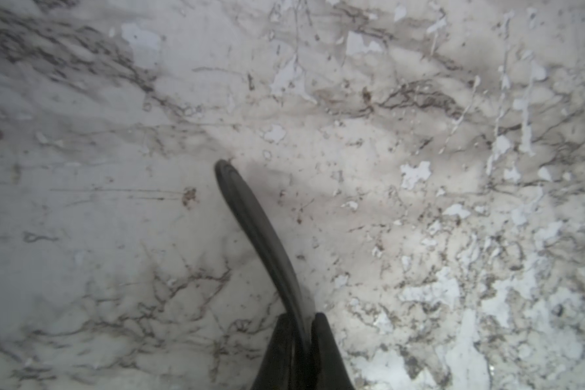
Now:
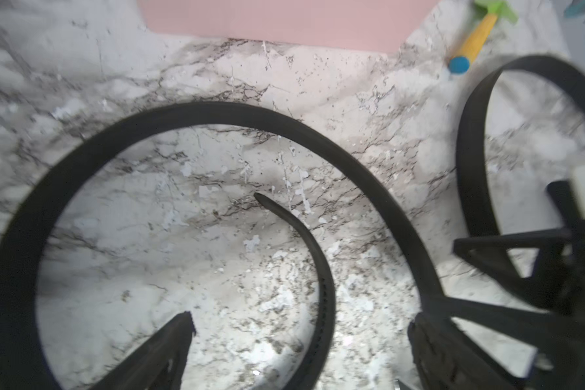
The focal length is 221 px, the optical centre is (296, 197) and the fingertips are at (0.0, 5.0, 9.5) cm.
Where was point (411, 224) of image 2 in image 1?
out of view
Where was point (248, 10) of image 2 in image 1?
out of view
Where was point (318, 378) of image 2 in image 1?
out of view
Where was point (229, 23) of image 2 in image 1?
out of view
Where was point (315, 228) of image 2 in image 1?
[526, 183]
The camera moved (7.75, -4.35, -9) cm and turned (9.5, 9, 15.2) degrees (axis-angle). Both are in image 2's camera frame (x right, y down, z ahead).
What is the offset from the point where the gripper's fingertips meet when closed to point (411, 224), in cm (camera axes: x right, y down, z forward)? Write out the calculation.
In image 1: out of view, so can't triangulate
Depth by eye ≈ 24.4 cm
Right of the camera ≈ 12.7 cm
Down from the camera ≈ 2.7 cm
Offset = (right, down, depth) - fingertips = (12.7, 2.7, 24.4) - (0.0, 5.0, 9.5) = (12.7, -2.3, 14.9) cm
If I closed now, would that point be between the fingertips? no
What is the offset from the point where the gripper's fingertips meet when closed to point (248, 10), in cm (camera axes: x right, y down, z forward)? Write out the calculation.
In image 1: out of view, so can't triangulate
Depth by eye ≈ 20.5 cm
Right of the camera ≈ -4.5 cm
Down from the camera ≈ -16.4 cm
Offset = (right, down, depth) - fingertips = (-4.5, -16.4, 20.5) - (0.0, 5.0, 9.5) = (-4.5, -21.4, 11.0) cm
If I closed now, would that point be between the fingertips? no
